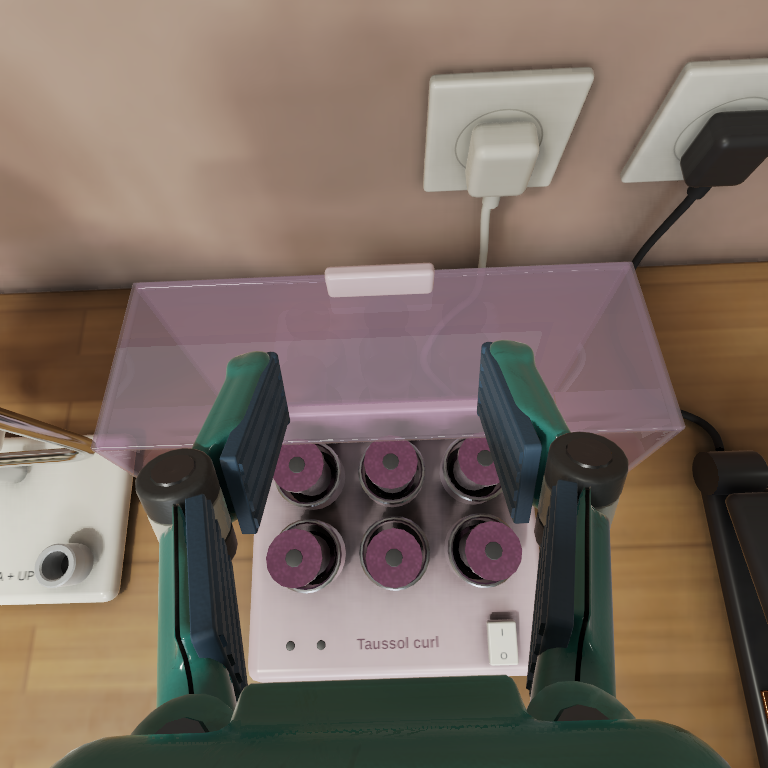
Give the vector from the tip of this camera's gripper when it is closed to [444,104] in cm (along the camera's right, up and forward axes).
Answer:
(3.3, 15.5, 13.2)

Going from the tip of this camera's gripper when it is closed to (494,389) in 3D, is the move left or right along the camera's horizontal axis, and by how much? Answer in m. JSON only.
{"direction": "right", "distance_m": 0.028}

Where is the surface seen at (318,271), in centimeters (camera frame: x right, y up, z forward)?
(-5.8, 9.9, 44.5)

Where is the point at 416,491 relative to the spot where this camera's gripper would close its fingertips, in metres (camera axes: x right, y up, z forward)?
(0.022, -0.064, 0.193)

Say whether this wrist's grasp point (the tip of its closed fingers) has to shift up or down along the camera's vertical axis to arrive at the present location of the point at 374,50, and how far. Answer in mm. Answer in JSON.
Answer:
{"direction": "up", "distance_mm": 169}

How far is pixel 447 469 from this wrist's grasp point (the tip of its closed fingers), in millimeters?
234

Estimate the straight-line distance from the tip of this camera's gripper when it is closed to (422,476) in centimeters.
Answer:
20.5

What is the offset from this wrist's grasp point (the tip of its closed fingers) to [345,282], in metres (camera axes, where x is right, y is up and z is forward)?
(-0.013, 0.043, 0.048)

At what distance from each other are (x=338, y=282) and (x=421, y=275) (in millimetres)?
30

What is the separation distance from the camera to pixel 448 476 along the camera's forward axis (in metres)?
0.333

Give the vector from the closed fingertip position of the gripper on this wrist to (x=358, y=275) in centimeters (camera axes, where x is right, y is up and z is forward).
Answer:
(-0.9, 4.5, 4.6)

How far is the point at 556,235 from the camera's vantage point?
0.403 metres

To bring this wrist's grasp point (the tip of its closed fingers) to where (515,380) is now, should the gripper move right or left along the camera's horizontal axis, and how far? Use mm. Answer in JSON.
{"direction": "right", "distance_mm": 32}

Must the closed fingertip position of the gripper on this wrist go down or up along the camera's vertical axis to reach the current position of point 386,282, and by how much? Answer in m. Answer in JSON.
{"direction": "up", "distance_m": 0.043}

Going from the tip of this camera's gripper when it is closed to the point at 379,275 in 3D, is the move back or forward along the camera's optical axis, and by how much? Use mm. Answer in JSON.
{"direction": "forward", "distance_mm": 46}

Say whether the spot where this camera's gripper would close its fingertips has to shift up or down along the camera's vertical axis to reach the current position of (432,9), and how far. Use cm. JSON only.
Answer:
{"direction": "up", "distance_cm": 17.6}

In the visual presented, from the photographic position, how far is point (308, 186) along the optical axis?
33.9 centimetres

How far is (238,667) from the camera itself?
82 mm
